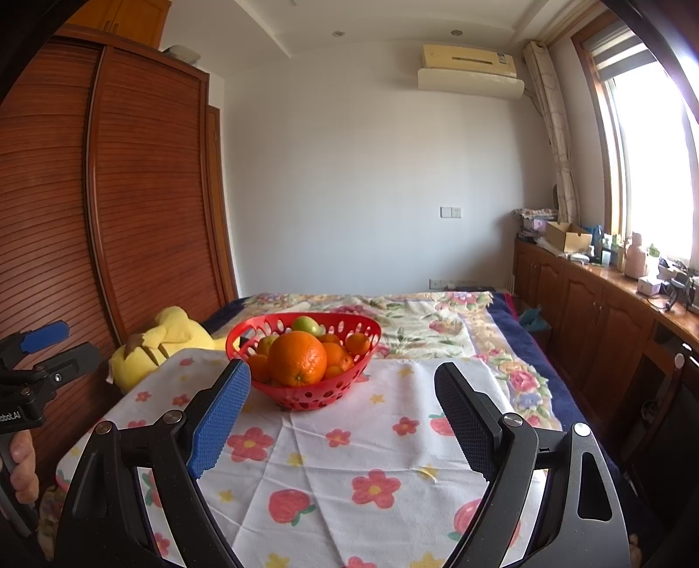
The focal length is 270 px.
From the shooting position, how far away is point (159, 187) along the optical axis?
0.890 m

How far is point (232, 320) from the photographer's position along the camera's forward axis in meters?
1.252

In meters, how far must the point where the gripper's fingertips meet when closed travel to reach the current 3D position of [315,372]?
0.198

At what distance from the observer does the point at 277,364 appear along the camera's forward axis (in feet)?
1.018

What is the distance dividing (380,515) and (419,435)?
0.129 m

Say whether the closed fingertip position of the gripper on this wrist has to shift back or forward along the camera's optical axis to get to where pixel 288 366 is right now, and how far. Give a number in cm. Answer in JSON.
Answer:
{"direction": "forward", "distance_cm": 17.4}

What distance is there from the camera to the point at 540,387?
25.49 inches

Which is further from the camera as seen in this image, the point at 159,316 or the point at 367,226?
the point at 367,226

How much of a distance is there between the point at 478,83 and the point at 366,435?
2.282 m

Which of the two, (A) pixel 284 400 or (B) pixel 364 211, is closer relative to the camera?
(A) pixel 284 400

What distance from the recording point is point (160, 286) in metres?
0.944

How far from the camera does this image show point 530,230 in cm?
166.6

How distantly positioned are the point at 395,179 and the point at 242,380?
2.100 metres

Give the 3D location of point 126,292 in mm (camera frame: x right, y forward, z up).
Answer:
(-796, 759, -12)

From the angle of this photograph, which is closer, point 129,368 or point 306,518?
point 306,518

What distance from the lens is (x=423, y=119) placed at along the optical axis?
5.688ft

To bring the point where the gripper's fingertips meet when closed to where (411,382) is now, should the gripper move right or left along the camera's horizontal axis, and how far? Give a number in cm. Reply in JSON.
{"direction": "right", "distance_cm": 11.4}

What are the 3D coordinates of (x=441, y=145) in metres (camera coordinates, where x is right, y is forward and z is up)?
(0.774, 1.781, 1.119)

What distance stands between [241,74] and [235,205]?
1.320 meters

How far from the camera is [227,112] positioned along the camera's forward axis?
76.92 inches

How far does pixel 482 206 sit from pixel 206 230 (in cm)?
196.8

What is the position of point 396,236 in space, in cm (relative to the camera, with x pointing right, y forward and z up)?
(43.6, 210.6, 42.0)

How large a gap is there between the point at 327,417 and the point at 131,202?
3.328 feet

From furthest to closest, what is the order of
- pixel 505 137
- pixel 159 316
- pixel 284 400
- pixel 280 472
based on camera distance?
pixel 505 137
pixel 159 316
pixel 284 400
pixel 280 472

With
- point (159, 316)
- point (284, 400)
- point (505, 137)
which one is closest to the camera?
point (284, 400)

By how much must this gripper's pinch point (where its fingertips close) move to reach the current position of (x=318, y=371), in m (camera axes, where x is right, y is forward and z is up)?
(-0.031, 0.189, -0.064)

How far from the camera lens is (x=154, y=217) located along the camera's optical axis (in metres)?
0.888
